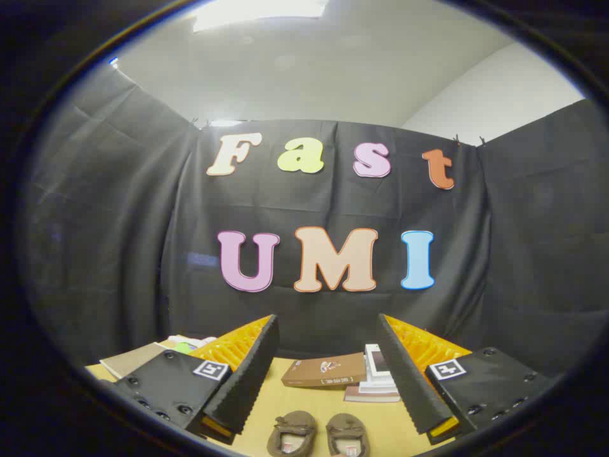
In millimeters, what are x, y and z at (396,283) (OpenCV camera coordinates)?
(413, 287, 847)

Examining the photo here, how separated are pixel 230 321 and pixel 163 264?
19.34 inches

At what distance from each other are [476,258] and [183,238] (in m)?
1.524

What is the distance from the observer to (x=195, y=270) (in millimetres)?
949

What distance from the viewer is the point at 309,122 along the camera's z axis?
45.63 inches

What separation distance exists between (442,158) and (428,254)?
677 millimetres

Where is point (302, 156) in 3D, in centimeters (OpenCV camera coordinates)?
(-2.2, -44.7, 107.1)

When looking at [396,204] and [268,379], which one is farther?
[396,204]

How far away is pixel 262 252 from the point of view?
0.958m

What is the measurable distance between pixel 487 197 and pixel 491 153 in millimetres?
343

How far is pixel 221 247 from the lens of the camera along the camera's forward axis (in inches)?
38.78

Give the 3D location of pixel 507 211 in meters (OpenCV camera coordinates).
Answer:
(0.994, -0.119, 0.659)

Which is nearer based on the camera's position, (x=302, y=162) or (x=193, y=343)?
(x=193, y=343)

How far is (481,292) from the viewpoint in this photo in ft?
2.324

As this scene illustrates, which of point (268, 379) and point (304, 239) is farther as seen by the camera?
point (304, 239)

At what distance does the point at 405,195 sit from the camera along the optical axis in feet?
3.105

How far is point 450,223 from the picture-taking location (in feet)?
2.822

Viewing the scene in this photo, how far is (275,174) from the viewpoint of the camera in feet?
3.485

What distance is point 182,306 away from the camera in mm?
880

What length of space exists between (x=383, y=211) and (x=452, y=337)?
823mm

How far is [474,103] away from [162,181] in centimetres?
220.8
